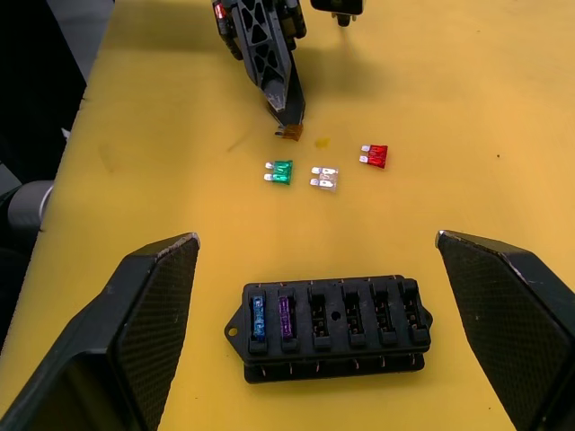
- the blue fuse at 258,316 / the purple fuse at 285,316 distance: 1.3 cm.
- 3D distance between pixel 349,349 and pixel 179,318: 10.5 cm.
- which farther the purple fuse at 285,316 or pixel 179,318: The purple fuse at 285,316.
- farther one between pixel 132,283 and the blue fuse at 258,316: The blue fuse at 258,316.
- range pixel 259,320 to pixel 132,283: 10.8 cm.
- which farther pixel 366,274 or pixel 419,356: Pixel 366,274.
- pixel 349,349 distance to camera: 16.6 cm.
